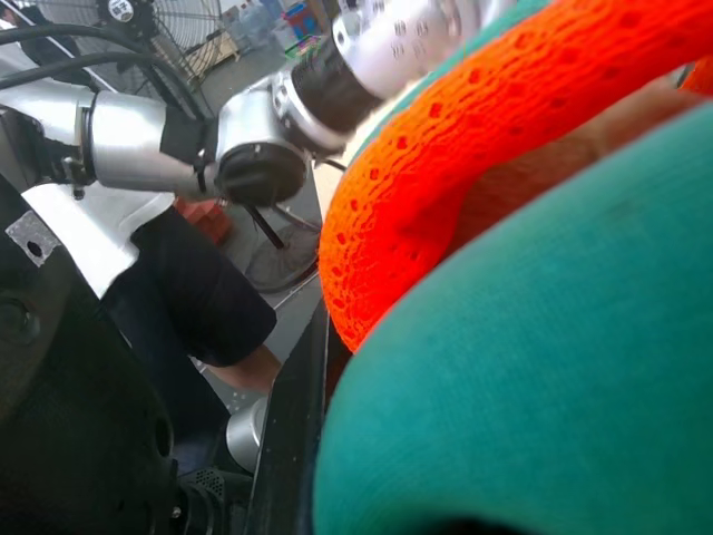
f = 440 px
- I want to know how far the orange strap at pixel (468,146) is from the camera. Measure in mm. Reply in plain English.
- In camera coordinates, the orange strap at pixel (468,146) has a depth of 60 mm.
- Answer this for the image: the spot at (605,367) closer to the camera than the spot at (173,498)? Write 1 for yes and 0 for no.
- 1
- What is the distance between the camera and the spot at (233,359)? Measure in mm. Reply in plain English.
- From the viewpoint of this photo, the spot at (233,359) is 810 mm away.
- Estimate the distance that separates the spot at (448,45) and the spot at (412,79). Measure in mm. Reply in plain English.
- As the crow flies, the spot at (448,45) to the spot at (412,79) is 27 mm.
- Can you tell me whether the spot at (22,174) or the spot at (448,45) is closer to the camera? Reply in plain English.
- Of the spot at (22,174) and the spot at (448,45), the shallower in depth is the spot at (448,45).
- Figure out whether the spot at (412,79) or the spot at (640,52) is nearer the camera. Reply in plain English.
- Of the spot at (640,52) and the spot at (412,79), the shallower in depth is the spot at (640,52).
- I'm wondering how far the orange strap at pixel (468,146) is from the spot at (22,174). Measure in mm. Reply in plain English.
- The distance from the spot at (22,174) to the orange strap at pixel (468,146) is 308 mm.
